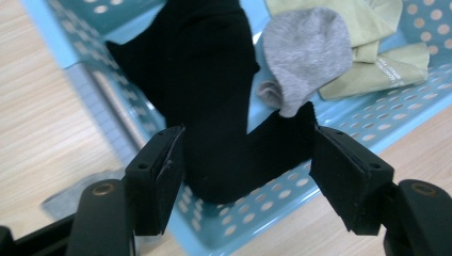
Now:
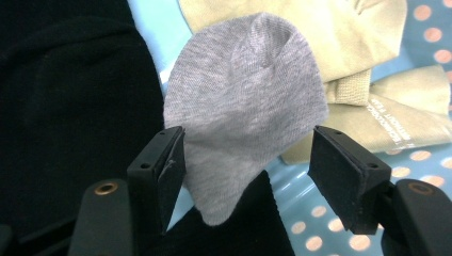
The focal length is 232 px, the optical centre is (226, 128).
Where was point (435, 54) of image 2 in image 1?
[421, 35]
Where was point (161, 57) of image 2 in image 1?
[253, 29]
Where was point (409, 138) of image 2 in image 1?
[400, 77]
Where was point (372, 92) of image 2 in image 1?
[379, 55]
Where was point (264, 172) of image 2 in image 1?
[310, 102]
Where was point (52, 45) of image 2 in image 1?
[206, 15]
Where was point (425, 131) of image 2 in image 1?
[410, 73]
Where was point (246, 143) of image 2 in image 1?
[305, 75]
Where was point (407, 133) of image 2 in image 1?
[399, 75]
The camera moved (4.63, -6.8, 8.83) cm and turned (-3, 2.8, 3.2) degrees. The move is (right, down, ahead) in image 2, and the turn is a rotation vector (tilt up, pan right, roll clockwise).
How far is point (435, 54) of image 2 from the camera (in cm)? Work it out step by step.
In image 1: (421, 35)
Lens distortion: small
With the camera's turn undone = (421, 35) rotated by (3, -2.8, -3.2) degrees = (401, 14)
Disparity in y = 14 - 54 = -40 px
Pixels from centre = 14 - 128 = -114 px
Depth = (focal length * move down - pixels from centre * move ahead) / disparity = (232 * (-6.8) - (-114) * 8.83) / (-40) = (-1577.6 - (-1006.62)) / (-40) = -570.98 / (-40) = 14.3 cm
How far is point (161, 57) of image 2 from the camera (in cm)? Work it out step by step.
In image 1: (253, 29)
Lens distortion: small
With the camera's turn undone = (253, 29) rotated by (3, -2.8, -3.2) degrees = (236, 14)
Disparity in x = 236 - 161 = 75 px
Pixels from centre = 236 - 226 = 10 px
Depth = (focal length * move right - pixels from centre * move ahead) / disparity = (232 * 4.63 - 10 * 8.83) / 75 = (1074.16 - 88.3) / 75 = 985.86 / 75 = 13.1 cm
